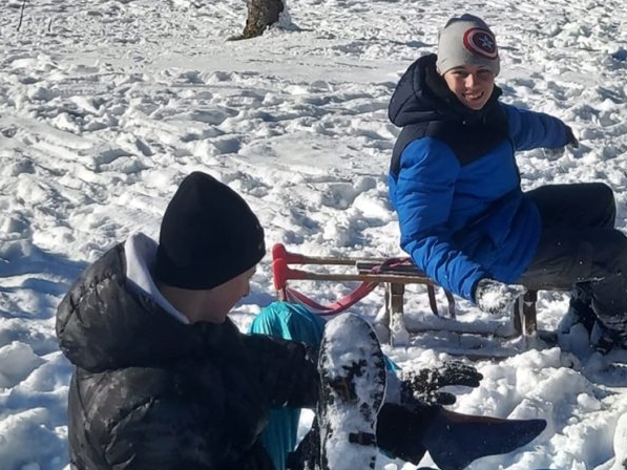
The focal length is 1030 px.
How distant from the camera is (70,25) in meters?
9.69

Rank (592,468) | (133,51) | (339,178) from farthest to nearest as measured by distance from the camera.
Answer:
(133,51) > (339,178) > (592,468)

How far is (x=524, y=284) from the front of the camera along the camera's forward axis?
391cm

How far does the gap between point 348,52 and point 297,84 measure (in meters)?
1.08

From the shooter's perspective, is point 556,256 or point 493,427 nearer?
point 493,427

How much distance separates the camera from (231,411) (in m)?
2.22

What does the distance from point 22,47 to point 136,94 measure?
2015 mm

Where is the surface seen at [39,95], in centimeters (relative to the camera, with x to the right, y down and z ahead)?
(-196, -99, 724)

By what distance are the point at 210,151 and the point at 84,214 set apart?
45.2 inches

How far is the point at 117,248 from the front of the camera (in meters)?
2.20

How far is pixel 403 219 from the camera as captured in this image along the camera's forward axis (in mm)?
3592

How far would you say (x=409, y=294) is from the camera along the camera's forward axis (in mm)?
4477

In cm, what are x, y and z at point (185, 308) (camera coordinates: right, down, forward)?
(-27, 16, 217)

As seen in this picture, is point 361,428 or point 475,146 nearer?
point 361,428

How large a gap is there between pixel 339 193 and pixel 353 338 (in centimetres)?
338

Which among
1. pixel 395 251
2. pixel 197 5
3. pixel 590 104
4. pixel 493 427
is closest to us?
pixel 493 427

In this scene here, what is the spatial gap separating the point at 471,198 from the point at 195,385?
6.07 ft

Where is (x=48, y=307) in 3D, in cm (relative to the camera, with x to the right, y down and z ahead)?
(-112, 31, 432)

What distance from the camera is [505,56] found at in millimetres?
8246

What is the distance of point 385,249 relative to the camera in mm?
4897

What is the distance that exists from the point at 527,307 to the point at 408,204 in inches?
28.9

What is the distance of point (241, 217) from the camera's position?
222 cm

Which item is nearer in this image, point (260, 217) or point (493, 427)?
point (493, 427)
